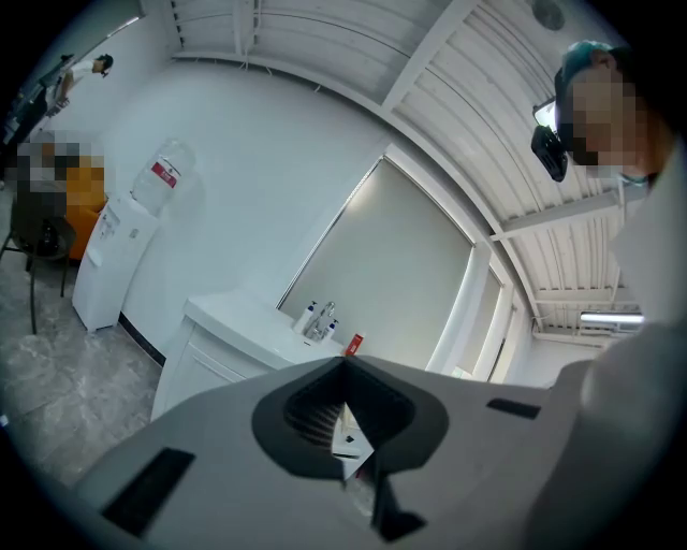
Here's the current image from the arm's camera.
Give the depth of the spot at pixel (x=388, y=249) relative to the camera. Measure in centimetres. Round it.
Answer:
roughly 136cm
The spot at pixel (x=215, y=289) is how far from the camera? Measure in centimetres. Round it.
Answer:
roughly 81cm
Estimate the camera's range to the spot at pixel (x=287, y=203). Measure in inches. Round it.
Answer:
roughly 38in
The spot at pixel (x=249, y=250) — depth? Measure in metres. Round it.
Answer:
roughly 0.89m
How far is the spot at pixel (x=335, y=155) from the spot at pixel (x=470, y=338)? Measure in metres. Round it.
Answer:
roughly 2.64m
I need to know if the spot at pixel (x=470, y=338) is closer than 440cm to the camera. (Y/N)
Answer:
Y
